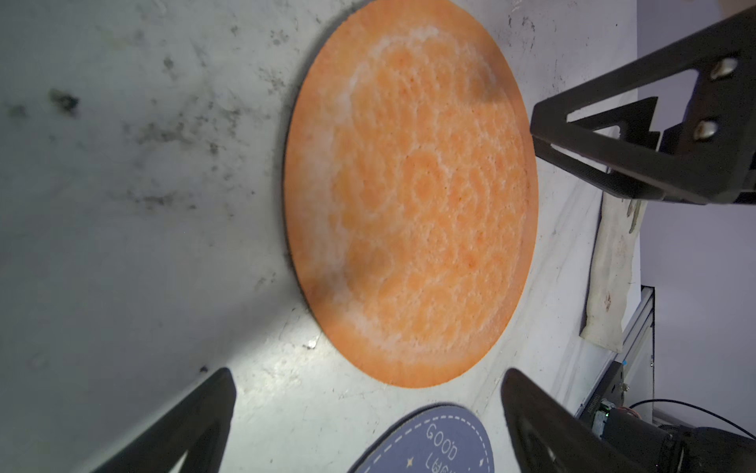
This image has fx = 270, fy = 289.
gripper move toward the blue-rimmed coaster seen at (439, 440) = 1.8 in right, 4.3 in down, 1.5 in forward
Up/down (gripper camera) from the gripper axis to the orange coaster seen at (410, 181) = up
the orange coaster seen at (410, 181) left-right relation to gripper = right
the orange coaster seen at (410, 181) ahead of fingertips along the tool axis = 3.1 in
